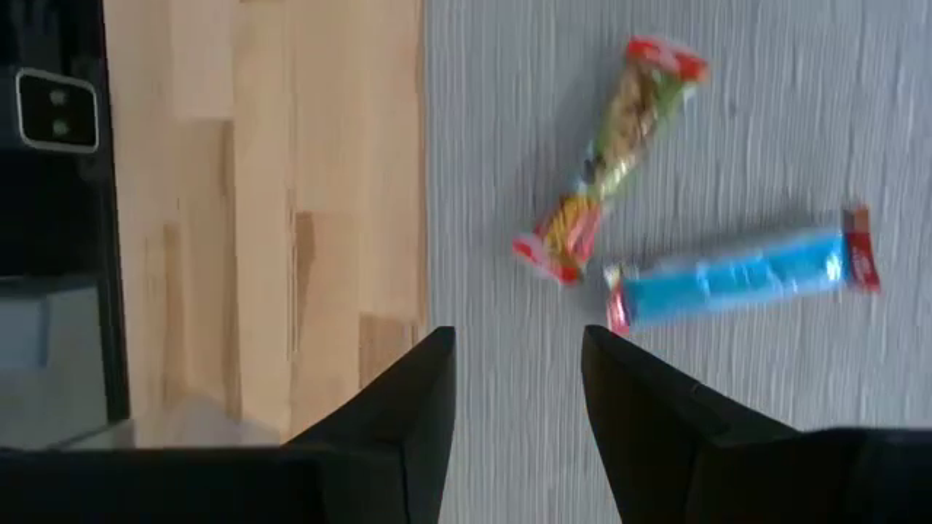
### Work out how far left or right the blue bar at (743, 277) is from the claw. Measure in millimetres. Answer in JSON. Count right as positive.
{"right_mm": 124}

